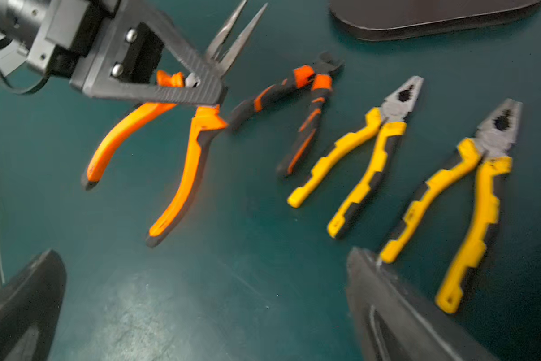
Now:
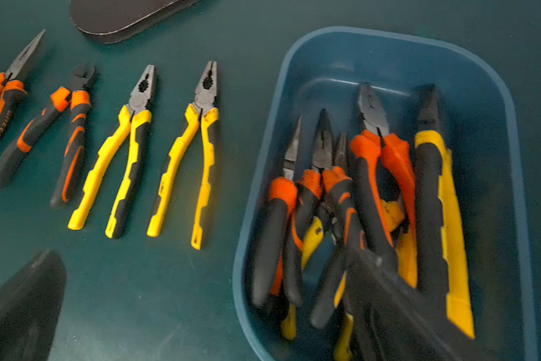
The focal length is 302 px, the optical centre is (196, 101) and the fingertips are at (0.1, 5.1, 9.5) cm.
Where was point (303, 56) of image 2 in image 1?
out of view
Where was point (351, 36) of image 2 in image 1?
out of view
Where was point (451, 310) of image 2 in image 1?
out of view
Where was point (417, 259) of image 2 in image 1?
out of view
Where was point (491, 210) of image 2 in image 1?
out of view
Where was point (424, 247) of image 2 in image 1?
out of view
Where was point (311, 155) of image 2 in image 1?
out of view
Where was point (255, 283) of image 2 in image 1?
out of view
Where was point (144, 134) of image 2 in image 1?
[393, 146]
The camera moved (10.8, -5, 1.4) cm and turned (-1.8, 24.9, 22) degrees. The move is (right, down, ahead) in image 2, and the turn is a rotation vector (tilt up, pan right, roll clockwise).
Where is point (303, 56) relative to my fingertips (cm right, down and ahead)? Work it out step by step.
In image 1: out of view, so can't triangulate
Depth by eye ≈ 27.7 cm
Right of the camera ≈ 9.7 cm
Down from the camera ≈ -3.8 cm
Offset = (right, down, depth) - fingertips = (9.7, -3.8, 27.7) - (0.1, 5.1, 9.5) = (9.6, -8.9, 18.2) cm
Between the fingers? no
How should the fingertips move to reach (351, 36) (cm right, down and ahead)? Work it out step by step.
In image 1: out of view, so can't triangulate
Depth by eye ≈ 28.0 cm
Right of the camera ≈ 14.3 cm
Down from the camera ≈ -5.6 cm
Offset = (right, down, depth) - fingertips = (14.3, -5.6, 28.0) - (0.1, 5.1, 9.5) = (14.2, -10.7, 18.5) cm
Between the fingers? no
